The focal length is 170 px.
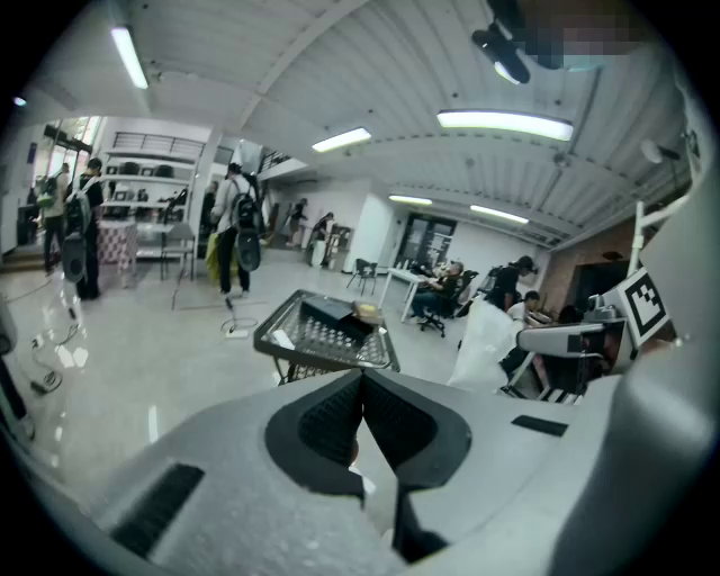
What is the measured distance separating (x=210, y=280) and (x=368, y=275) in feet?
9.572

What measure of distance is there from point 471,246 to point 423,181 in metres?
2.342

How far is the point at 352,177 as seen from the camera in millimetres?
4579

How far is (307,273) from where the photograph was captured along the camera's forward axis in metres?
3.877

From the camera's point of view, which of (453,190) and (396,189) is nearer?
(453,190)

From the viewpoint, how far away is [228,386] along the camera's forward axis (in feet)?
3.013

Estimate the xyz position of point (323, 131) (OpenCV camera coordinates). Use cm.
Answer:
(-68.9, -289.2, 243.7)

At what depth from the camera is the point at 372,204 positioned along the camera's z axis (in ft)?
15.140

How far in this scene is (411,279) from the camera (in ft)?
8.406

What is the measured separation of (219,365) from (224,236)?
153.8 centimetres

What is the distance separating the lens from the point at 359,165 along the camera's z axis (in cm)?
370.4

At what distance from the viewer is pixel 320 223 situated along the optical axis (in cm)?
461.2

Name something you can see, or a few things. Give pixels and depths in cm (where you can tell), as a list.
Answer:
- cart [296, 336]: 69.1 cm
- box [330, 308]: 85.9 cm
- white bag [483, 344]

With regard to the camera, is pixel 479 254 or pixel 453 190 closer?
pixel 453 190

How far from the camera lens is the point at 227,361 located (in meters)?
1.095

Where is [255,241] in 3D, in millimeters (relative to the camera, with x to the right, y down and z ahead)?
(-1160, -514, 1675)

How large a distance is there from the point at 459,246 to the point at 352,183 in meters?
3.696

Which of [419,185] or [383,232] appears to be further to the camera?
[383,232]
